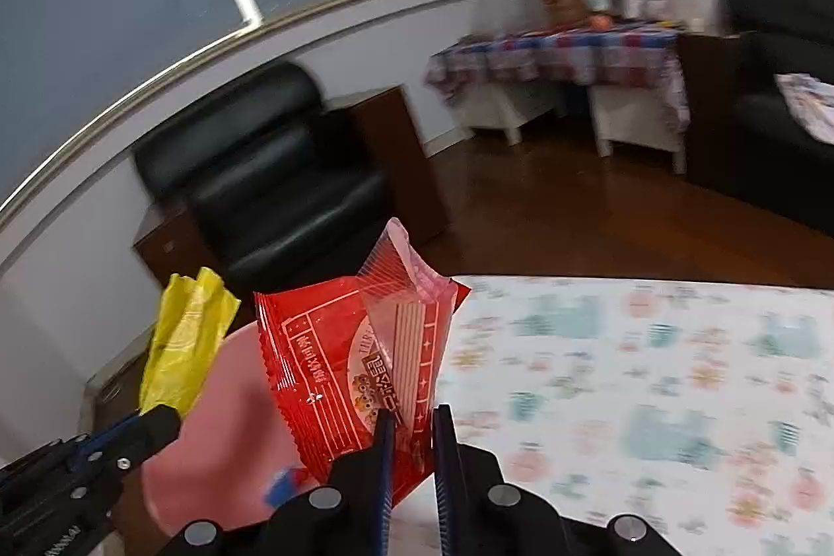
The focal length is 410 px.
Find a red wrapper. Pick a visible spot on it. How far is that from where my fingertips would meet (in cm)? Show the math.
Where the fingertips would meet: at (418, 430), depth: about 12.9 cm
Red wrapper: at (350, 345), depth: about 14.0 cm
Forward = object depth - fingertip depth = 14.0 - 12.9 = 1.1 cm
Right of the fingertips: about -2.3 cm
Down from the fingertips: about -2.7 cm
Straight-line distance = sqrt(forward^2 + right^2 + down^2) = sqrt(1.1^2 + (-2.3)^2 + (-2.7)^2) = 3.7 cm
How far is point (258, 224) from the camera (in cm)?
116.8
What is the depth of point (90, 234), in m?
1.319
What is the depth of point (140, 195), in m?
1.388
